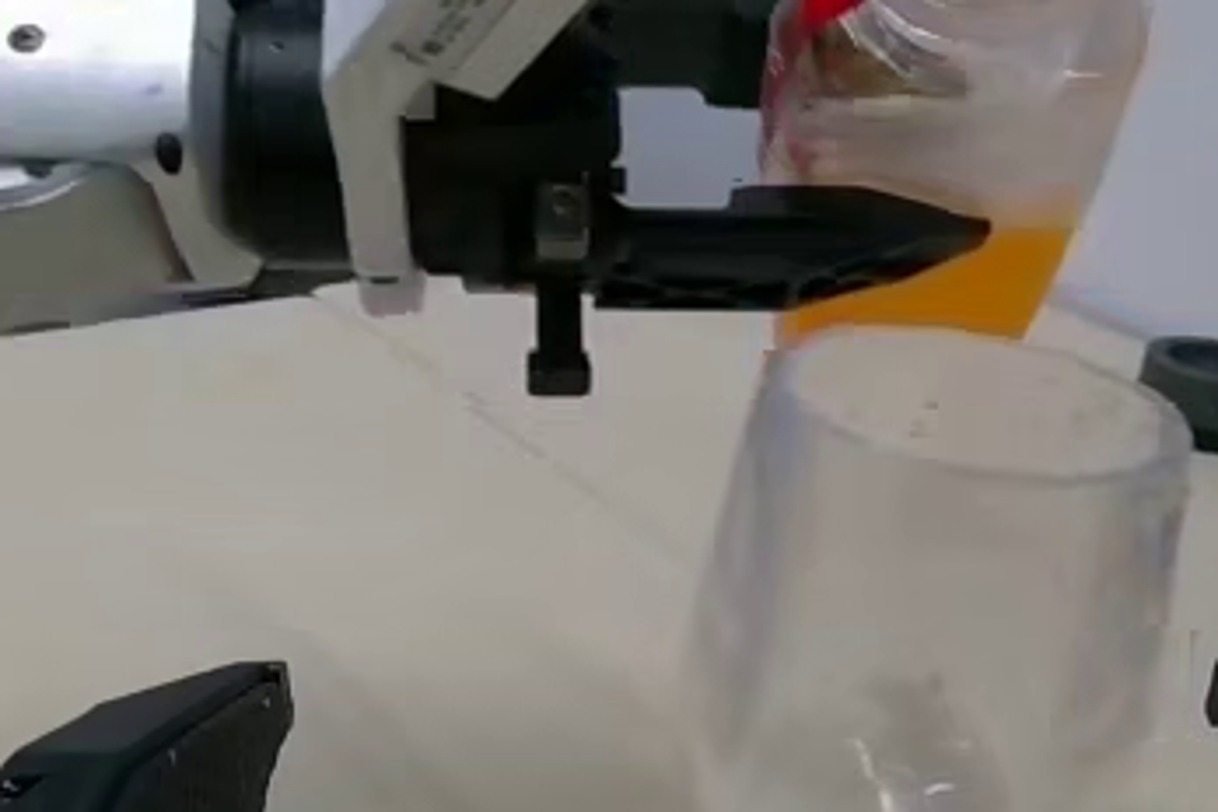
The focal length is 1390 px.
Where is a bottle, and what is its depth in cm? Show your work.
Pixel: (960, 29)
Edges: (771, 50), (1142, 50)
Size in the image = 1142 - 771 = 371 px
Actual size ≈ 6.7 cm
Distance = focal length × actual size / size in the image = 1390 × 6.7 / 371 = 25.1 cm
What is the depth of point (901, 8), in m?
0.237
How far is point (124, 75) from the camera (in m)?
0.245
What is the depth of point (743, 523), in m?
0.205
